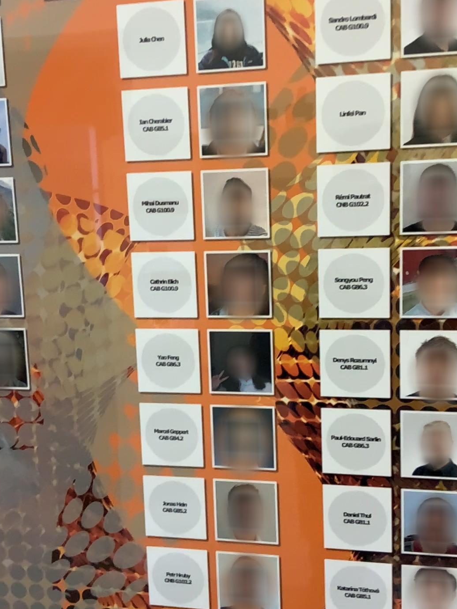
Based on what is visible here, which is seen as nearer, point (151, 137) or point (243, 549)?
point (151, 137)

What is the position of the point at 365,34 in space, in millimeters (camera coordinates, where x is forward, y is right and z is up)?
(708, 139, 273)

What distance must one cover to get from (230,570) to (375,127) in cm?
53

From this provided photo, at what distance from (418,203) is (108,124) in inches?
13.7

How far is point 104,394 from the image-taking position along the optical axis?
0.84 m

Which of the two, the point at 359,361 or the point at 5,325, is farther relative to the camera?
the point at 5,325

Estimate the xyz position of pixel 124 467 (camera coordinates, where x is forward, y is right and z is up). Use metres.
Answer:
(0.84, -0.12, -0.19)

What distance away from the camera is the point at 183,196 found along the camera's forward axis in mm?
776

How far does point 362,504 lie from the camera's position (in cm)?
78

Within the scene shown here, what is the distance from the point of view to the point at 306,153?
0.74 m

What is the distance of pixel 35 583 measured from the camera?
90 centimetres

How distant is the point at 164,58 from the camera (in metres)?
0.75

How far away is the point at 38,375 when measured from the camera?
2.79 feet

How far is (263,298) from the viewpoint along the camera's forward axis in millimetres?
774

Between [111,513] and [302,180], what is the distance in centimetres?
46

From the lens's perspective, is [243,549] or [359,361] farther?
[243,549]

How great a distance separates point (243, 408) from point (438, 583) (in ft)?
0.95

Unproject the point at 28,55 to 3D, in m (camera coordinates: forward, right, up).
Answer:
(0.79, -0.22, 0.28)

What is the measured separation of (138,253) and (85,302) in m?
0.09

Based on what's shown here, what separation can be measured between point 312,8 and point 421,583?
63 cm

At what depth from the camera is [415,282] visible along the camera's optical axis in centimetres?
73
